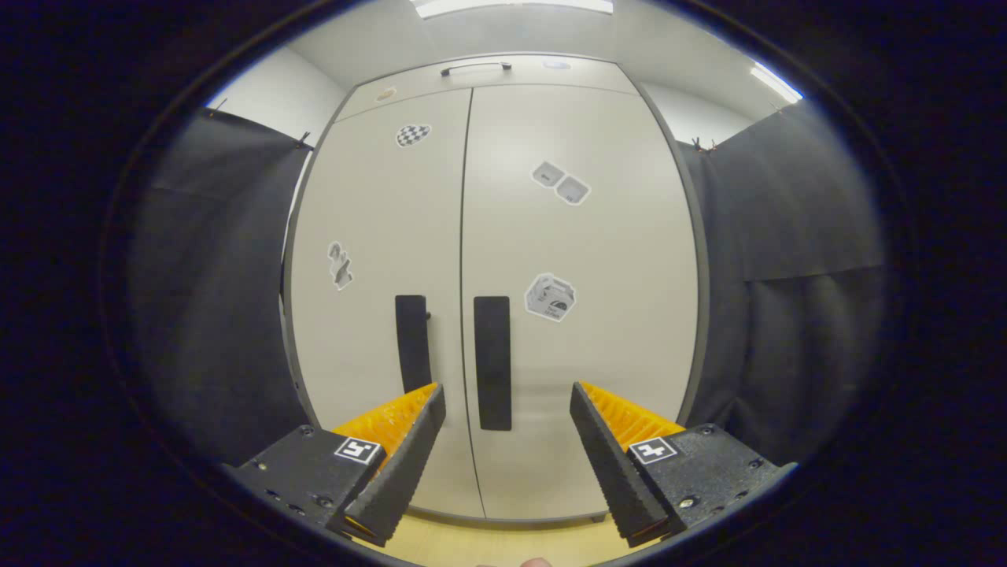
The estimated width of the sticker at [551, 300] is 4.7 centimetres.
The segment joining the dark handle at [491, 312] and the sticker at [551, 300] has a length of 6.2 centimetres.
